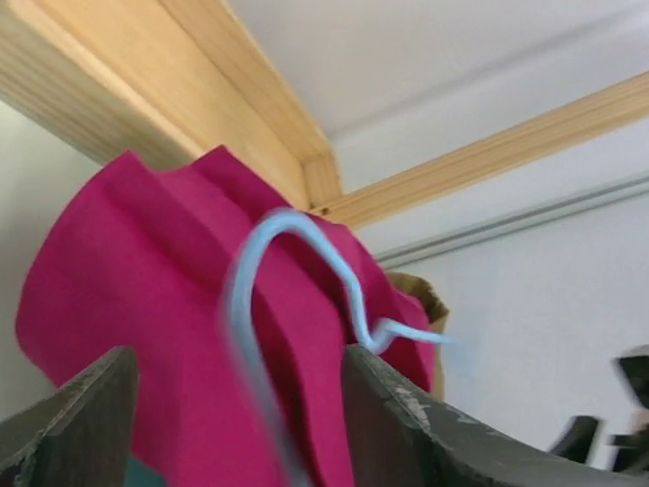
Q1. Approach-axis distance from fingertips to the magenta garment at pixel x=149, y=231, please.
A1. Approx. 82 mm.

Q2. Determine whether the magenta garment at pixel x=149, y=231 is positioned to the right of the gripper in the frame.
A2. Nope.

